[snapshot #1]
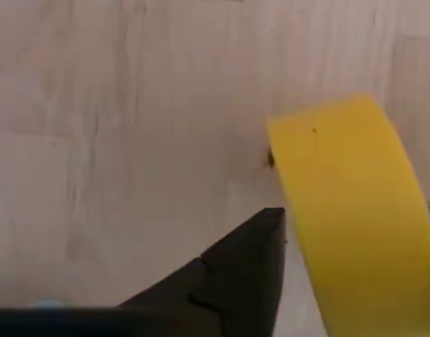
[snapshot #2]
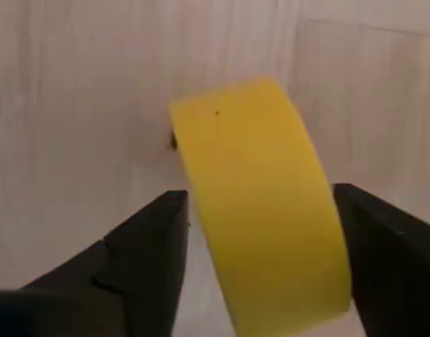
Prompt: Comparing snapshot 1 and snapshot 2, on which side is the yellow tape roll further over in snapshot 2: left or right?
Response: left

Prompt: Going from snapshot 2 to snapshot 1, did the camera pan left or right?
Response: left

